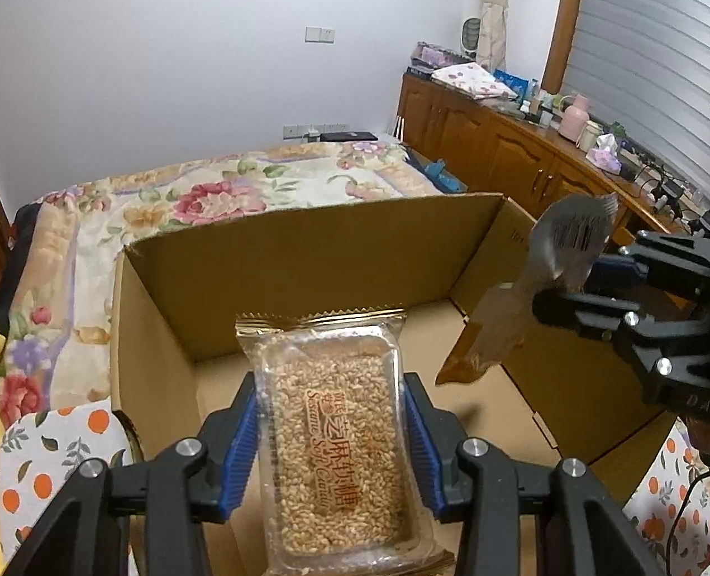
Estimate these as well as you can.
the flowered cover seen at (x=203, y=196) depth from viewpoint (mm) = 922
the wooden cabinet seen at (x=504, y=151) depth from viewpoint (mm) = 1412
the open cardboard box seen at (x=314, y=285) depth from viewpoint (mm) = 254
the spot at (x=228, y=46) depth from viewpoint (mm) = 1324
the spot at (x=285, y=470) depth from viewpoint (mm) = 89
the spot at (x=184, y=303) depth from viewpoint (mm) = 209
